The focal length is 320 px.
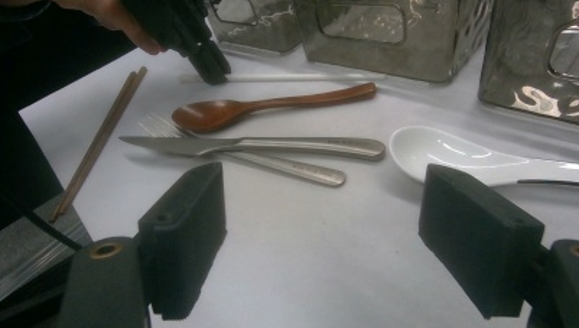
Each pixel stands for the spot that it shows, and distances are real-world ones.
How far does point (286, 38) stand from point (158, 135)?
0.556ft

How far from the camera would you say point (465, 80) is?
0.24 m

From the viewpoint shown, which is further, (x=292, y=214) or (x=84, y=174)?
(x=84, y=174)

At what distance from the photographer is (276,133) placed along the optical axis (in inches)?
10.16

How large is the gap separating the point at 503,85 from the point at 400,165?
0.09 m

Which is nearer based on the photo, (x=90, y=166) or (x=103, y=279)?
(x=103, y=279)

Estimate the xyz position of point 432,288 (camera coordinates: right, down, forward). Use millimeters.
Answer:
(67, 58, 145)

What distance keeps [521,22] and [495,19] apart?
0.043 ft

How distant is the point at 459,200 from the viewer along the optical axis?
8.0 cm

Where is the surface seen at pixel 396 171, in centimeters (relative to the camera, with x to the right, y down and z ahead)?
(6.8, 0.5, 19.8)

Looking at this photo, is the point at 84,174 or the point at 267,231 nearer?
the point at 267,231

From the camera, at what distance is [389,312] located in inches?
5.64

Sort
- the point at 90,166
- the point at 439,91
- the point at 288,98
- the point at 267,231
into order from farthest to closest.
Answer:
the point at 90,166 → the point at 288,98 → the point at 439,91 → the point at 267,231

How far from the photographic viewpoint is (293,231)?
0.19 metres

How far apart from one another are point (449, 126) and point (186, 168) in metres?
0.20

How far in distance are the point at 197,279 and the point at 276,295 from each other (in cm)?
9.8

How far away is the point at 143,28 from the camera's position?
0.919 ft

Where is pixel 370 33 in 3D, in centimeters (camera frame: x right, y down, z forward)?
(6.6, -10.6, 25.3)

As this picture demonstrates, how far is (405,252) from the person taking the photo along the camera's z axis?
161mm

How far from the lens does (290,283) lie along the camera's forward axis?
16.6 cm

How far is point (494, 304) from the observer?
2.76 inches

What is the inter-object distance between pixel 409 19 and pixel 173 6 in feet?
0.73

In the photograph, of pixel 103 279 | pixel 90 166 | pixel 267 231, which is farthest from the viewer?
pixel 90 166
